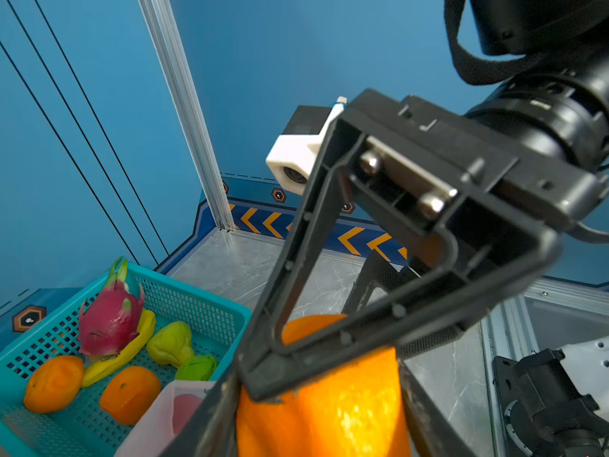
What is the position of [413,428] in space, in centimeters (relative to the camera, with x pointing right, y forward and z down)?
(3.1, 7.0, 5.2)

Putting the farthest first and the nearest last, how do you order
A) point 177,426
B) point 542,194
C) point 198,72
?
point 198,72
point 177,426
point 542,194

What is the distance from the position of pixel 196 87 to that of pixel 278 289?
701 millimetres

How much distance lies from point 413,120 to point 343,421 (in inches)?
3.38

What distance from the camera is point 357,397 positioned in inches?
2.77

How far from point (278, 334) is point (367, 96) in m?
0.078

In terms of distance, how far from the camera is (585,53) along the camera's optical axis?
9.3 cm

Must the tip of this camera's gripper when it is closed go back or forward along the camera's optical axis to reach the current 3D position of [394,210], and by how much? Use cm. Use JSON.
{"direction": "back", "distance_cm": 2.2}

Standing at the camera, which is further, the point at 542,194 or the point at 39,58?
the point at 39,58

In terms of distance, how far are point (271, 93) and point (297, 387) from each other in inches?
23.41

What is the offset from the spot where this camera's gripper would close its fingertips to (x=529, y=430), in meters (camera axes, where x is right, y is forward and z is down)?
(0.294, 0.232, 0.200)

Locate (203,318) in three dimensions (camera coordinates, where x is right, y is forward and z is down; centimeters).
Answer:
(-19.0, 50.2, 16.0)

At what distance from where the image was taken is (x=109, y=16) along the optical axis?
500mm

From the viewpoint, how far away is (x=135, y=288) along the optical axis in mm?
560

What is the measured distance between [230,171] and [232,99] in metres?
0.195

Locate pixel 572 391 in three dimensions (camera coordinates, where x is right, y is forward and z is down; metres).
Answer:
(0.290, 0.264, 0.165)

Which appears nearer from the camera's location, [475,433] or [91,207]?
[475,433]

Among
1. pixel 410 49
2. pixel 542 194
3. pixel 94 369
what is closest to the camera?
pixel 542 194

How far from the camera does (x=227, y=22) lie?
0.522m

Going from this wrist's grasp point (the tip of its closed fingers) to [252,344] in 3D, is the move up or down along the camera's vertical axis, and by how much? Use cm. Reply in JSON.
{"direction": "up", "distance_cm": 1.7}

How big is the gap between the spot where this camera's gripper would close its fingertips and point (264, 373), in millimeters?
29

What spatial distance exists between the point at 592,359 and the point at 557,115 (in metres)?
0.322

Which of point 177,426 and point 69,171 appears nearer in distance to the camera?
point 177,426

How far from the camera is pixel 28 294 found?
0.468 metres

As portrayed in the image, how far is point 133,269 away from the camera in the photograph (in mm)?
550

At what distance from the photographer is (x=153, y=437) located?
8.83 inches

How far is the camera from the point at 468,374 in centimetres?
42.6
